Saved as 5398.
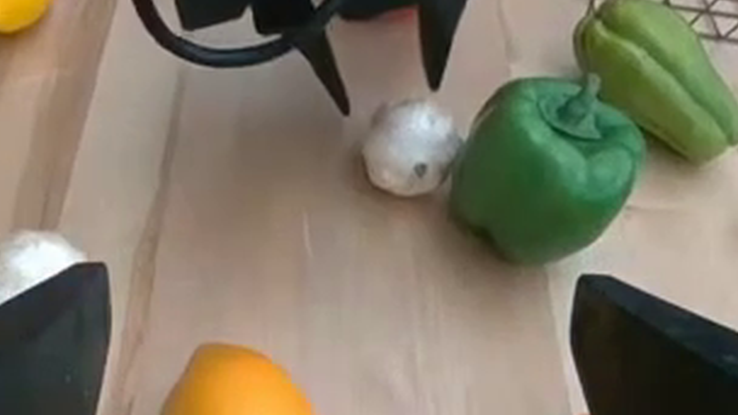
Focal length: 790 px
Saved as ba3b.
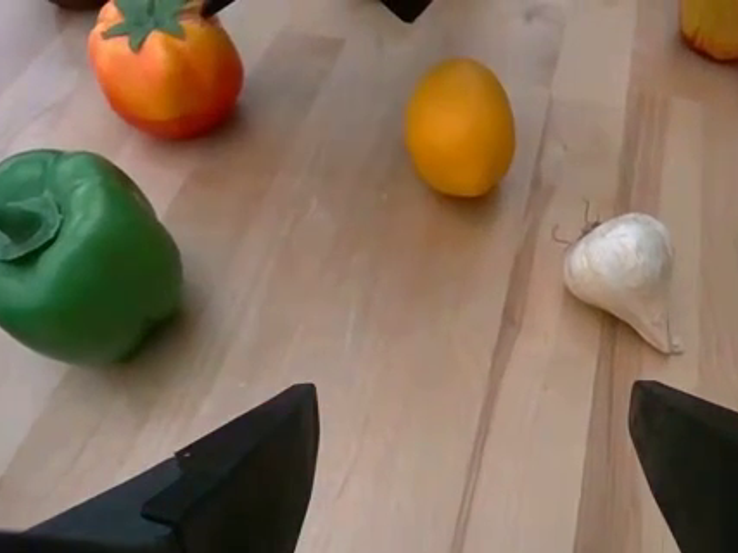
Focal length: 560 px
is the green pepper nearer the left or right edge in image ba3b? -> left
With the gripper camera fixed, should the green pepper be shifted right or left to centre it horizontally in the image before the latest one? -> left
